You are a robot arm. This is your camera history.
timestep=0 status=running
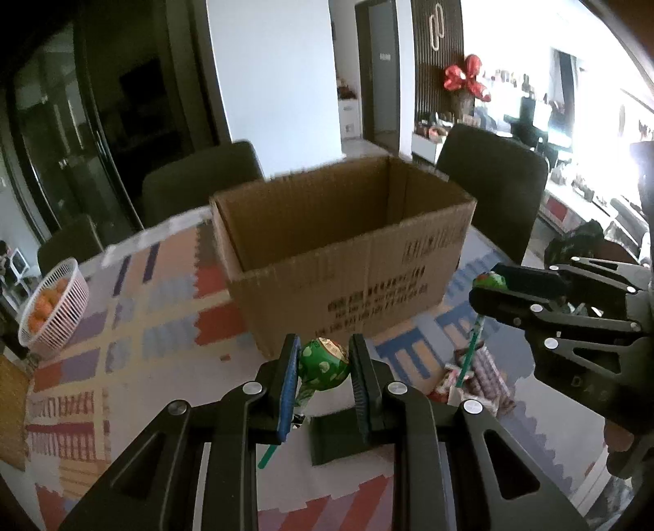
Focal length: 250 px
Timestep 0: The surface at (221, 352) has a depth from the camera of 0.28 m.
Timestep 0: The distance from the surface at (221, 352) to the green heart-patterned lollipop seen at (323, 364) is 0.23 m.
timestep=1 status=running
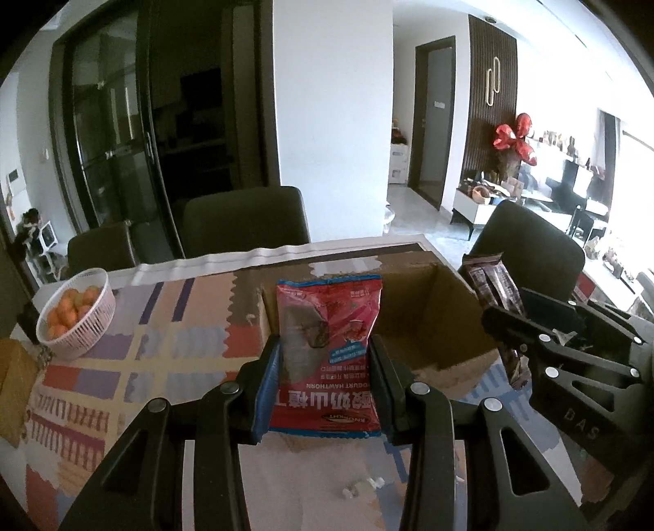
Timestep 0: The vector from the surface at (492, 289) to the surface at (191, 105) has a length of 1.53 m.
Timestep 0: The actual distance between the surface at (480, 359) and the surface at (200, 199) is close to 0.74 m.
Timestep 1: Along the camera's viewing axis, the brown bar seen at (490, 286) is 0.14 m out.
